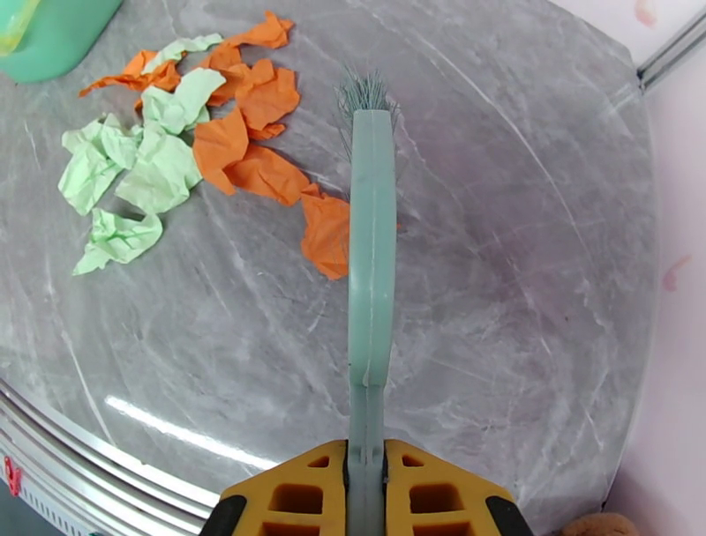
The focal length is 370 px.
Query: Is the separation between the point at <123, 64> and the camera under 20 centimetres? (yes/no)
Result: no
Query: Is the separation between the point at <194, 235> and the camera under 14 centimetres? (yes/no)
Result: no
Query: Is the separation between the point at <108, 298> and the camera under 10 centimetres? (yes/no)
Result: no
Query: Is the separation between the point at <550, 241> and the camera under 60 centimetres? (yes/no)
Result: yes
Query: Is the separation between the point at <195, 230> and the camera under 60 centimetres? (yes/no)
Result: yes
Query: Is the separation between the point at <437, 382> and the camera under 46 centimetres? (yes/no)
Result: yes
